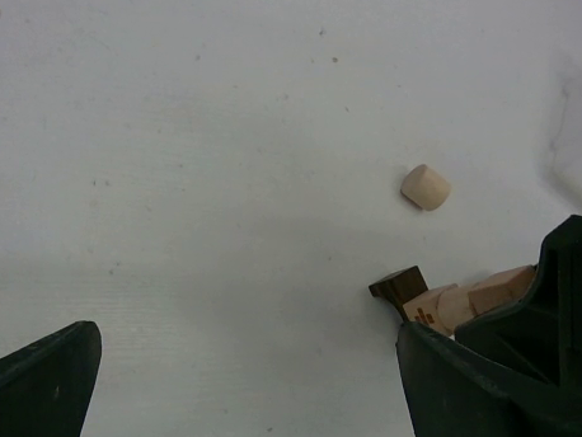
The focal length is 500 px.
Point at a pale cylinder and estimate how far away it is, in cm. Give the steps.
Position in the image: (425, 187)
Edges: (408, 174), (443, 201)
Span in pixels = √((443 − 408)² + (201 − 174)²) = 44 px
Actual span ≈ 3.7 cm
Depth = focal length × actual span / span in pixels = 500 × 3.7 / 44 = 42.0 cm
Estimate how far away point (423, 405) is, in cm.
12.4
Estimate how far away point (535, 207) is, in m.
0.506
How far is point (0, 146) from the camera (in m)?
0.295
